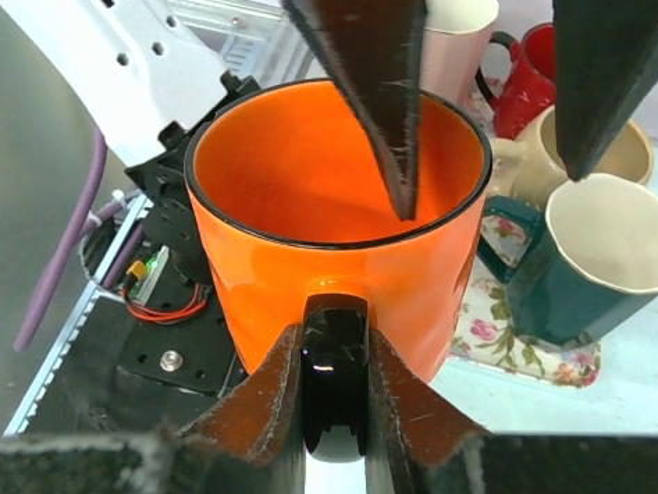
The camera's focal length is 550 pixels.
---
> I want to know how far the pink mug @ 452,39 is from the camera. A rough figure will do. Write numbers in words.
three hundred ninety-seven millimetres
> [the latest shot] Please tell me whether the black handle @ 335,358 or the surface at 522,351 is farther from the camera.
the surface at 522,351
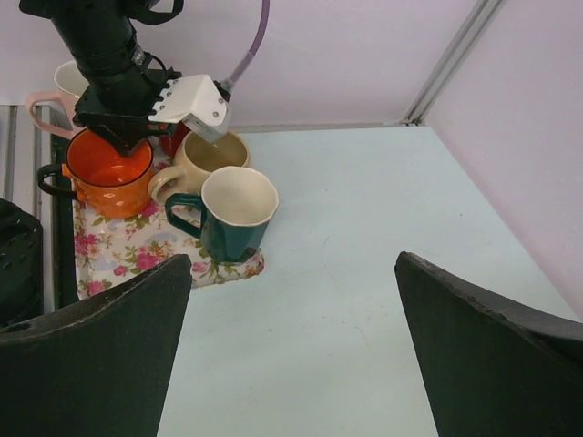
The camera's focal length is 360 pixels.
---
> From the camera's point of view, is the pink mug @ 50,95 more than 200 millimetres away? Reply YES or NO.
YES
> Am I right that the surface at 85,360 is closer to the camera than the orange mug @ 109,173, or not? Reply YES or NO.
YES
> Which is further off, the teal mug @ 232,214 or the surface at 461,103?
the surface at 461,103
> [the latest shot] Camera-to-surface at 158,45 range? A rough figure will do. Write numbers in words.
five hundred fourteen millimetres
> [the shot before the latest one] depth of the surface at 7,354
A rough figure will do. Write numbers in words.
three hundred sixty-two millimetres
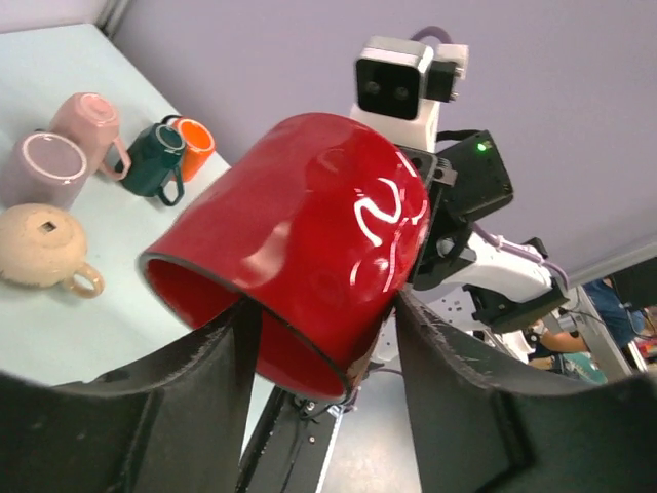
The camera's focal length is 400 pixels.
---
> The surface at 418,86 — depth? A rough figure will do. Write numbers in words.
two hundred thirty-two millimetres
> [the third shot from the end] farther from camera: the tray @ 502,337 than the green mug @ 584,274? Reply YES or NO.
YES
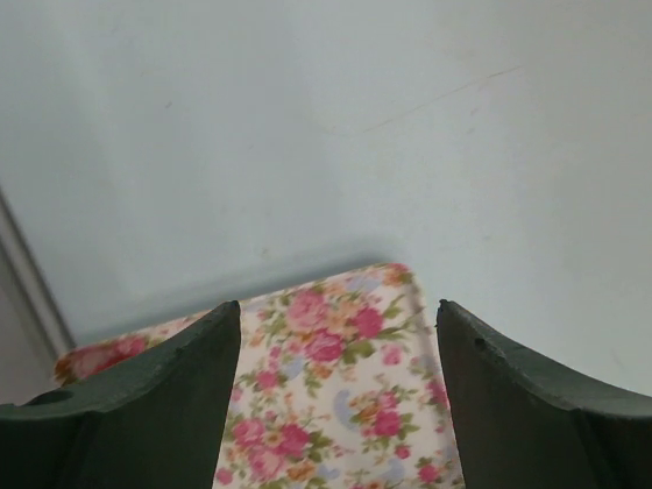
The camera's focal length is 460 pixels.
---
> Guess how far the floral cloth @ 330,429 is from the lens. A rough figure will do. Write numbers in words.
three hundred seventy-three millimetres
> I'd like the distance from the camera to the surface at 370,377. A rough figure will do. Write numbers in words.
three hundred sixty-four millimetres
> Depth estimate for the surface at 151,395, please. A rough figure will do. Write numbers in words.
eighty-two millimetres
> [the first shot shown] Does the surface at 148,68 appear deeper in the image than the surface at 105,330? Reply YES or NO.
NO
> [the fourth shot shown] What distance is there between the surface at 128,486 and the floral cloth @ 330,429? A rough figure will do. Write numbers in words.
three hundred twenty-three millimetres
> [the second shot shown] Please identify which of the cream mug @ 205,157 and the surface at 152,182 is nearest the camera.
the surface at 152,182
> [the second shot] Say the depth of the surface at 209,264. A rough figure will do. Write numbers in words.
four hundred forty-nine millimetres
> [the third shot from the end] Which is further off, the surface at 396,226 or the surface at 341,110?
the surface at 341,110
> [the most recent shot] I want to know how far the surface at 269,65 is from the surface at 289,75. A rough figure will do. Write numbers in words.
fifteen millimetres
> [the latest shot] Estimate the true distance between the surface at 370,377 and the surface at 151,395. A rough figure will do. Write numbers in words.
three hundred one millimetres
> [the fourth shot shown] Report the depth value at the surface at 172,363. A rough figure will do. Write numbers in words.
ninety-four millimetres
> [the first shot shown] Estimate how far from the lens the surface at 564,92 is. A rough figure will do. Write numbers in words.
one hundred sixty-three millimetres
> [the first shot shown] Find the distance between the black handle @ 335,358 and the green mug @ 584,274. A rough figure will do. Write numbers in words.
two hundred twenty millimetres
